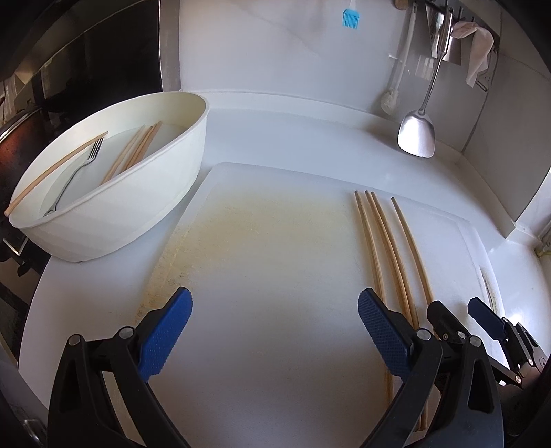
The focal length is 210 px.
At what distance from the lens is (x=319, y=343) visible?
12.1cm

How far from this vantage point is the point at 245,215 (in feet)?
0.610

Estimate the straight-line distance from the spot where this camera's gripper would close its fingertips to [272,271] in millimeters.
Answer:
23

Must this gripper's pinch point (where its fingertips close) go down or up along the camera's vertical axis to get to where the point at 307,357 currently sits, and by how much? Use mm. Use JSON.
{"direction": "down", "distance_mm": 45}

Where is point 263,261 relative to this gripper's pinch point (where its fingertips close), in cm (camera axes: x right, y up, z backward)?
(-0.9, 1.1, -2.7)

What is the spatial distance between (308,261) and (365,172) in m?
0.187

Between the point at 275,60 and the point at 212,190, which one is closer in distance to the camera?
the point at 212,190

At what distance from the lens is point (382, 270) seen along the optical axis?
15.9 cm

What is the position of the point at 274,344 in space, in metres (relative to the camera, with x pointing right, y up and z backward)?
(-0.001, -0.071, -0.119)

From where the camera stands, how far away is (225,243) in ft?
0.541

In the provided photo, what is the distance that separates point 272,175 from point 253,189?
0.107 ft

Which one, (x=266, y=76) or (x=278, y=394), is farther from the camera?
(x=266, y=76)

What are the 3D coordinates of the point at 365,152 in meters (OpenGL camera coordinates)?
(0.152, 0.132, -0.319)

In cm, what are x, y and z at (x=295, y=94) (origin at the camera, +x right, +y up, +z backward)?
(4.3, 28.8, -38.0)

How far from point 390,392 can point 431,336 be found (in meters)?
0.076

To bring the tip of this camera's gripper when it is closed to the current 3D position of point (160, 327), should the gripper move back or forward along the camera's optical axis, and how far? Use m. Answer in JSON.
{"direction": "back", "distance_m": 0.060}

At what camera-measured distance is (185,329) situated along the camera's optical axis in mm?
118

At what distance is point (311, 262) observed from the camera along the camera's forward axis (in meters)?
0.161

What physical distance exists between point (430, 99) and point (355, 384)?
548mm

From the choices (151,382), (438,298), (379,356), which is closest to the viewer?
(151,382)

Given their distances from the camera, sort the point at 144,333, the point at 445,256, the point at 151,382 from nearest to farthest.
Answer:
the point at 144,333, the point at 151,382, the point at 445,256

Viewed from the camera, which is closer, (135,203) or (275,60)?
(135,203)

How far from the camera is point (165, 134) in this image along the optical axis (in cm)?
25.7

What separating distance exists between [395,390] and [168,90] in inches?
21.71

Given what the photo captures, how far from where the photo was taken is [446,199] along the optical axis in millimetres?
274

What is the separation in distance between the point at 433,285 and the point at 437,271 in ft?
0.068

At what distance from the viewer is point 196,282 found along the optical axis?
141 millimetres
